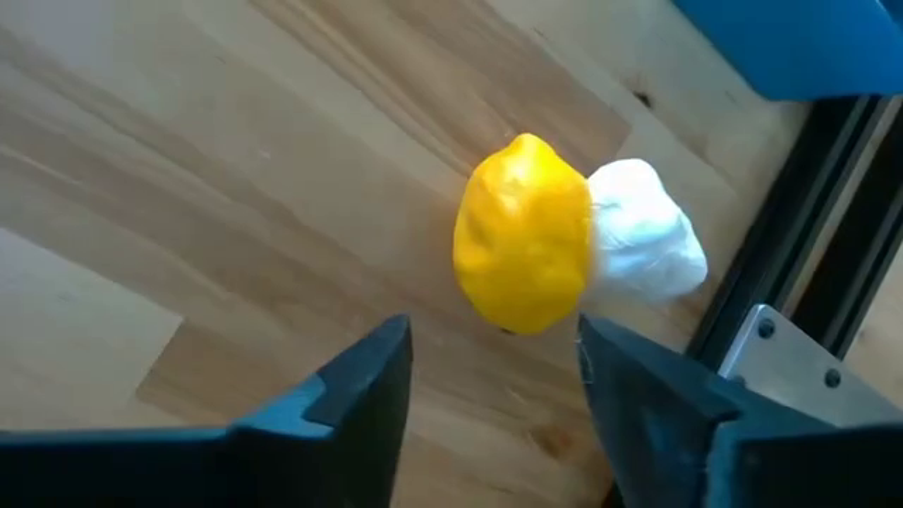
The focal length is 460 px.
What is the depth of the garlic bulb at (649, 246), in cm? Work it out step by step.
Real size ≈ 5.7 cm
Opposite edges: (644, 162), (653, 300)
Apparent size = √((653 − 644)² + (300 − 162)²) = 138 px
Depth = focal length × real size / apparent size = 460 × 5.7 / 138 = 19.0 cm
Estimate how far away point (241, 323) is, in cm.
16.9
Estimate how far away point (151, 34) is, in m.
0.154
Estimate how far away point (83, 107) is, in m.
0.149
